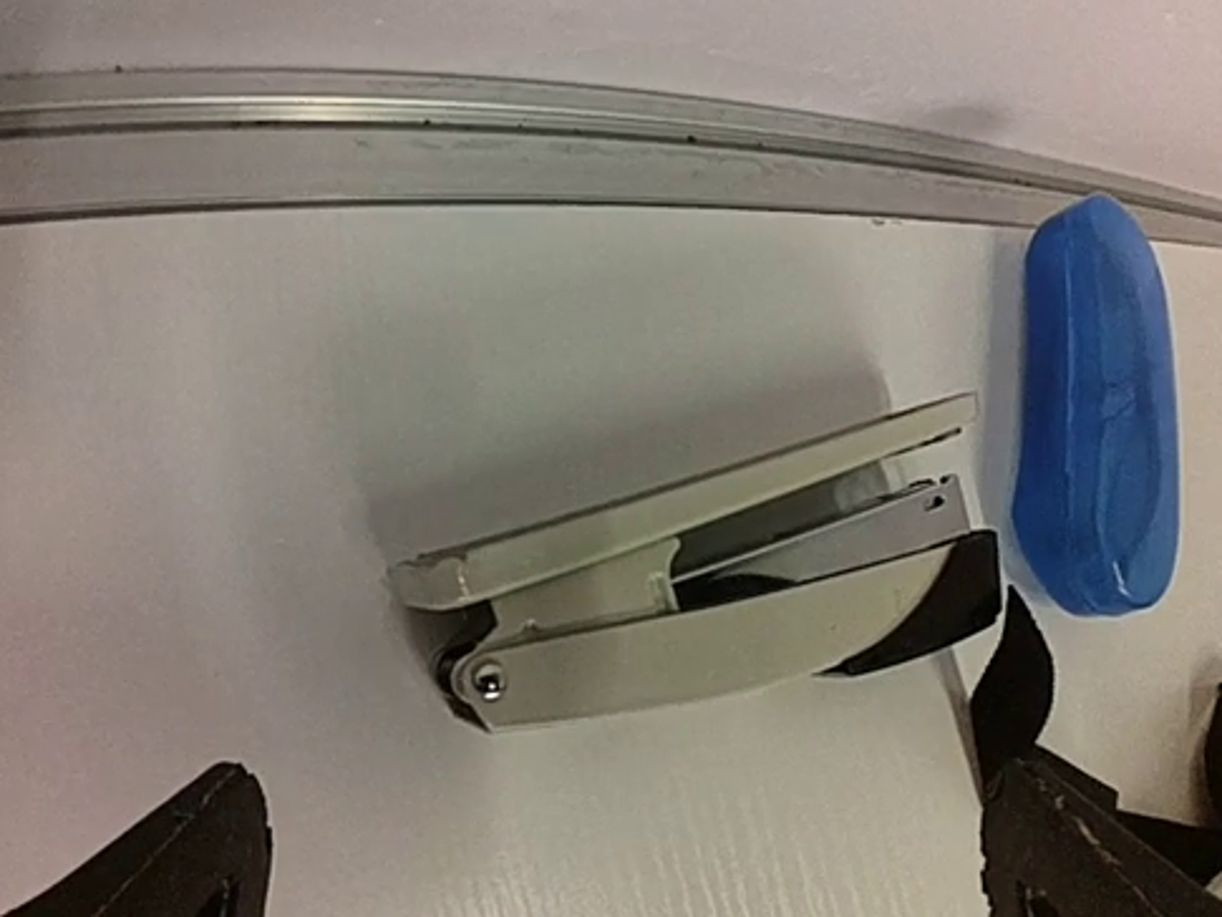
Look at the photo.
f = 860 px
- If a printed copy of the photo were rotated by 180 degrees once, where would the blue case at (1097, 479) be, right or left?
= left
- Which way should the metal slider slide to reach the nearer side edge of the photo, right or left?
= right
